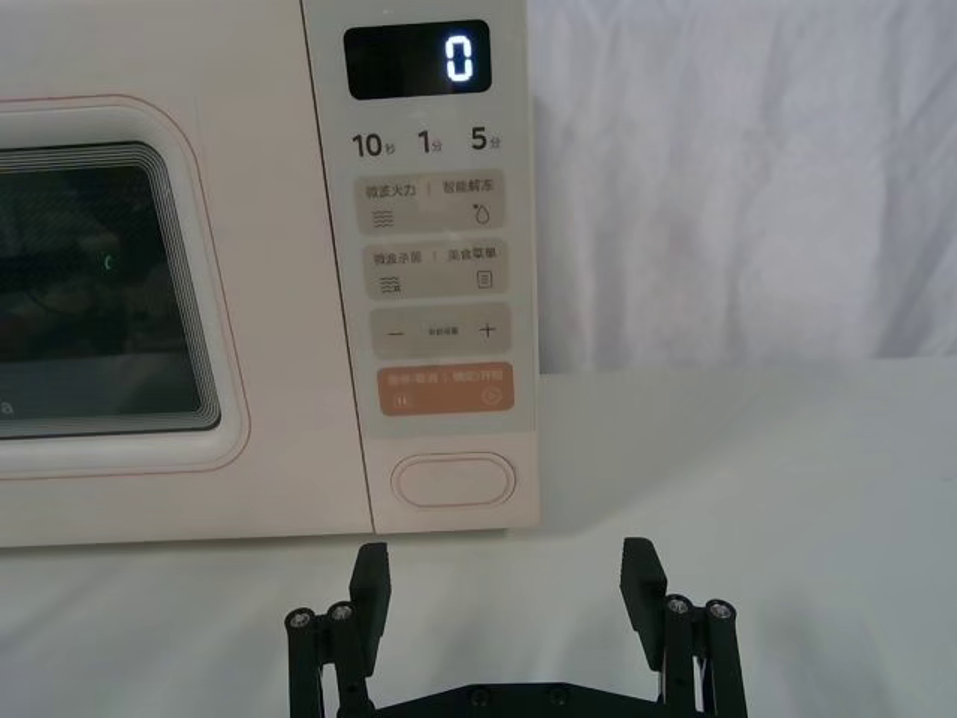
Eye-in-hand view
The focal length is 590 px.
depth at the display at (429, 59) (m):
0.210
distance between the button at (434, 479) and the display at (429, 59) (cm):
17.3
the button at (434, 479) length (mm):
56
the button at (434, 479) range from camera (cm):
27.1
